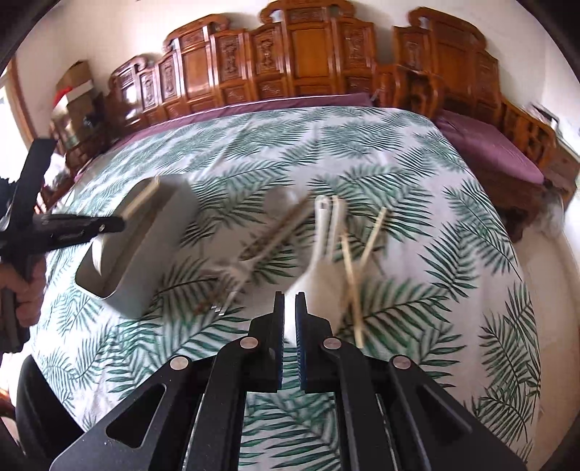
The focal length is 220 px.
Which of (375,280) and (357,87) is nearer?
(375,280)

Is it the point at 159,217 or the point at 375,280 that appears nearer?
the point at 375,280

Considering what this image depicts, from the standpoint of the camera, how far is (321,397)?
145mm

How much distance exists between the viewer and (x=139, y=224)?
311 millimetres

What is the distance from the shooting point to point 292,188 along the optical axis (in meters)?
0.31

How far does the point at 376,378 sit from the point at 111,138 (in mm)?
2234

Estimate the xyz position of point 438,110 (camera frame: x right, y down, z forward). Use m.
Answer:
(0.470, -0.422, 0.487)

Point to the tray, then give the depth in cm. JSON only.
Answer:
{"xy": [145, 250], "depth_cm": 20.8}

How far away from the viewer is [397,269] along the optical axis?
207 millimetres

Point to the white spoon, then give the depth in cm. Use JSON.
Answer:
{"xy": [321, 232], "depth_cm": 24.4}

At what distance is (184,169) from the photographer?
0.41m

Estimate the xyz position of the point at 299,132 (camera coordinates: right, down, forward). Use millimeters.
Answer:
(24, -240, 433)

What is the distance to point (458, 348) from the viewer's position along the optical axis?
0.471 feet

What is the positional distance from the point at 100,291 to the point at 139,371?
0.14 meters

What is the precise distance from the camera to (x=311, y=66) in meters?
0.89

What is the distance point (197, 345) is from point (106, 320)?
0.15 m

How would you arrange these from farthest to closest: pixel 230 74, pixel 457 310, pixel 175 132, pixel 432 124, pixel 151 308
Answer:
pixel 230 74 → pixel 175 132 → pixel 432 124 → pixel 151 308 → pixel 457 310

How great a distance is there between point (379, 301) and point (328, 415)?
111 mm

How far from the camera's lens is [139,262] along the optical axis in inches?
7.82

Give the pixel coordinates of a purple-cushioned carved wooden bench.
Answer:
(486, 145)
